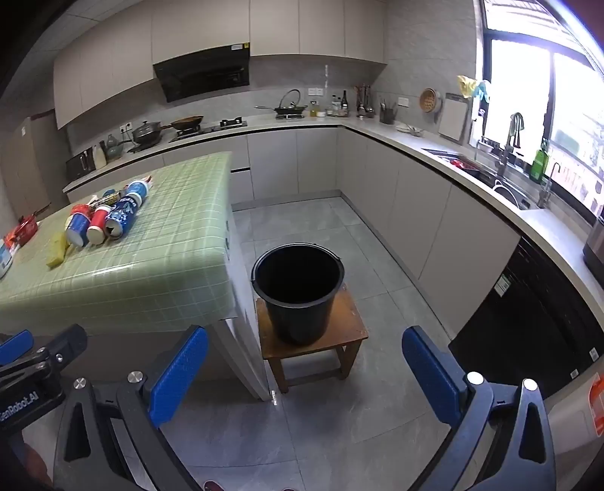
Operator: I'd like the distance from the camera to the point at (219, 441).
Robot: 0.767 metres.
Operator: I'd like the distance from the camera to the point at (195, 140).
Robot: 1.612 metres.
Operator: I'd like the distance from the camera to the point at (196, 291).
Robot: 0.371 metres.
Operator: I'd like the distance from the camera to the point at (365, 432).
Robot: 0.804 metres.
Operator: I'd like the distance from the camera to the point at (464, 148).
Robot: 1.223 metres.
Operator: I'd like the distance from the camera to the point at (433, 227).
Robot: 1.110 metres.
